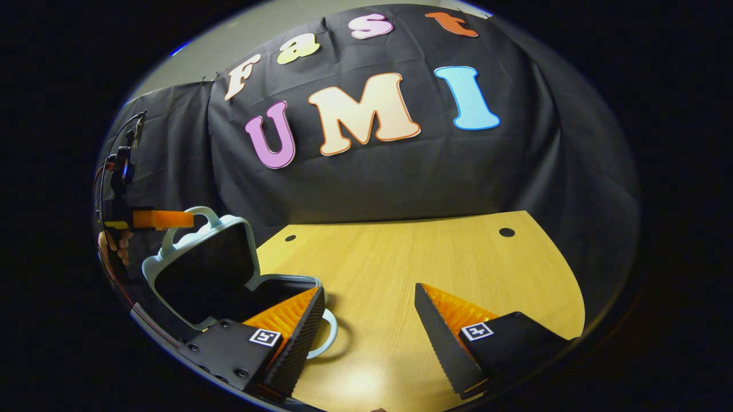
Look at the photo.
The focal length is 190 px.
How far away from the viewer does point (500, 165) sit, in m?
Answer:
The depth is 0.540 m.
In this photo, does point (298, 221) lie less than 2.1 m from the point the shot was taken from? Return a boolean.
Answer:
True
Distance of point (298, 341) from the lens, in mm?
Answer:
Roughly 73 mm.
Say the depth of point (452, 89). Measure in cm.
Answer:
46.8 cm.
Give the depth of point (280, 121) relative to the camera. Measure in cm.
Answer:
60.8 cm, roughly.
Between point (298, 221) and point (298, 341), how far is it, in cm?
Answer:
82.5 cm or so.
